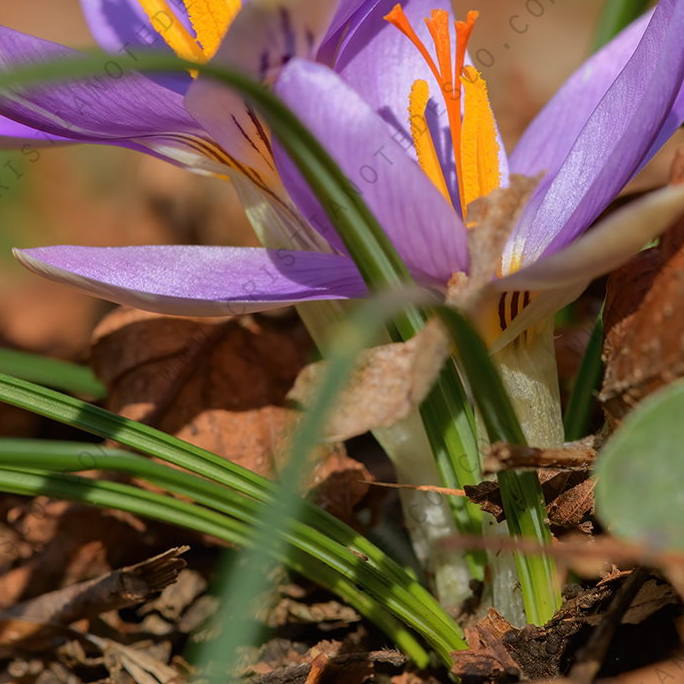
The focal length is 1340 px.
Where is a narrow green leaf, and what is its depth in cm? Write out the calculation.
Pixel: (509, 480)
Edge pixels: (455, 310), (551, 618)
Apparent span = sqrt((551 - 455)**2 + (618 - 310)**2) = 323 px
True span ~ 2.8 cm
Distance = focal length * true span / apparent span = 1340 * 2.8 / 323 = 11.6 cm
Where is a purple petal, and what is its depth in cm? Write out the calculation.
Pixel: (198, 277)
Edge pixels: (18, 259), (362, 283)
Apparent span = sqrt((362 - 18)**2 + (283 - 259)**2) = 345 px
True span ~ 3.0 cm
Distance = focal length * true span / apparent span = 1340 * 3.0 / 345 = 11.7 cm
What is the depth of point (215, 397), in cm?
15.5
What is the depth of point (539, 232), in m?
0.117
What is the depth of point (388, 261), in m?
0.109
